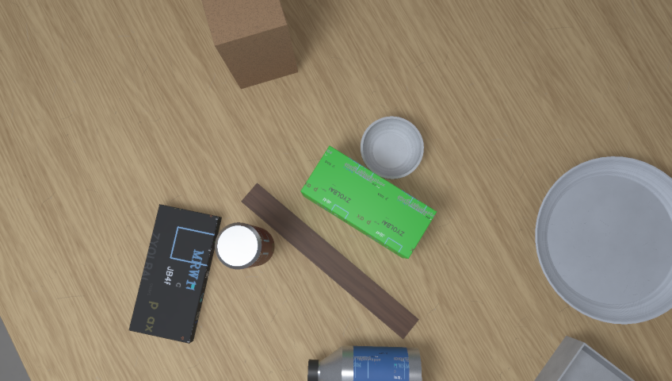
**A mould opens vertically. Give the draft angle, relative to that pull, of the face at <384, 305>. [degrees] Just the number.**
90

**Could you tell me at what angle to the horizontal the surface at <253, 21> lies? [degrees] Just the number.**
0

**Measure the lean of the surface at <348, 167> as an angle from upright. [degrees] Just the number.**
90

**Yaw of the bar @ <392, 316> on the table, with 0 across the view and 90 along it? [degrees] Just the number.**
40

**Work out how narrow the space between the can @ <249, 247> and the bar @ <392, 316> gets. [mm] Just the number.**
7

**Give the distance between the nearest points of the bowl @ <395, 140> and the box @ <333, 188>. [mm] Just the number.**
6

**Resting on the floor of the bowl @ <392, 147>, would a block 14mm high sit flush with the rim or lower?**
Yep.

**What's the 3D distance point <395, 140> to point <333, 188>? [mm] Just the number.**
132

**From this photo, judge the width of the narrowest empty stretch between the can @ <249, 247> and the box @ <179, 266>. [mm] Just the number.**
28

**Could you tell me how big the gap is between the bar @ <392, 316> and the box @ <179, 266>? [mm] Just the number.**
34

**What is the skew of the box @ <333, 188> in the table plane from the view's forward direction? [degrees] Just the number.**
55

